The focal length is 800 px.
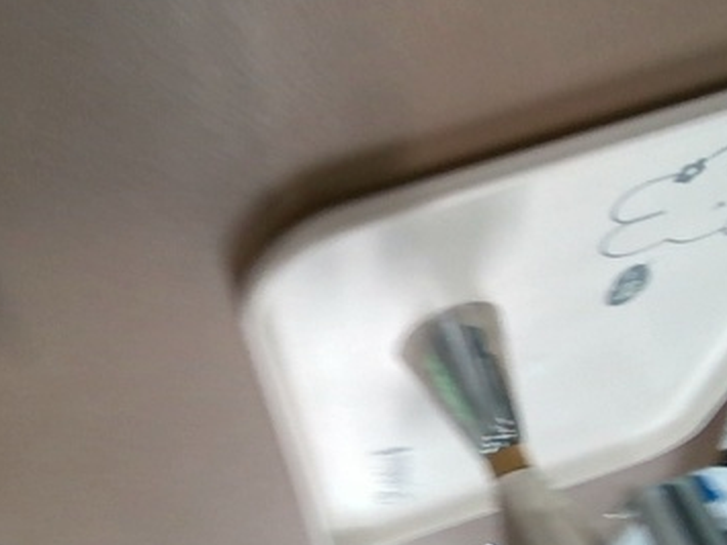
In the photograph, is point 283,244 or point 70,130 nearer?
point 70,130

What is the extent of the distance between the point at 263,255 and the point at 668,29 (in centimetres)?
11.9

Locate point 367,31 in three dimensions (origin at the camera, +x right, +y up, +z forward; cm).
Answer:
(0.1, 5.2, 17.4)

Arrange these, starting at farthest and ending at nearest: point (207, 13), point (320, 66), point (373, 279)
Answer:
1. point (373, 279)
2. point (320, 66)
3. point (207, 13)

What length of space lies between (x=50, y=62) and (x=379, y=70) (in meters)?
0.073

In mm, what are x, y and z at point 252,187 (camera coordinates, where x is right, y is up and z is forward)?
(-28, 21, 201)

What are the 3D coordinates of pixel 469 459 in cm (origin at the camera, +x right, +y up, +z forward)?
(5.5, -9.8, 41.9)

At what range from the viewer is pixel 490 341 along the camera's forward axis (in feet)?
0.945

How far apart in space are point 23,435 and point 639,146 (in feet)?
0.714

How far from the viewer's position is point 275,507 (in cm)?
39.0

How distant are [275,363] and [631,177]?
0.418ft

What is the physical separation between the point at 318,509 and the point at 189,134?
0.267m

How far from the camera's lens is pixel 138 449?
11.59 inches

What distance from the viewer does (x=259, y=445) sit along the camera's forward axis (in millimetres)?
328

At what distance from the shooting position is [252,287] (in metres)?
0.226

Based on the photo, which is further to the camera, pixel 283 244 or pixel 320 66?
pixel 283 244

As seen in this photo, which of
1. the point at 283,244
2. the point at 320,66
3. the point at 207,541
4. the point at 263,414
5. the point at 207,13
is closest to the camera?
the point at 207,13

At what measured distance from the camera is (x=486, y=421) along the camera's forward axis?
279 millimetres

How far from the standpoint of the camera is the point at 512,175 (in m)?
0.226

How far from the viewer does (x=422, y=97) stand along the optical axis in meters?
0.196

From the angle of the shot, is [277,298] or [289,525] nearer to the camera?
[277,298]

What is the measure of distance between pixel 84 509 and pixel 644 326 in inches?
9.87

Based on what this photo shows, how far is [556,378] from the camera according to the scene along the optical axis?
36.5cm
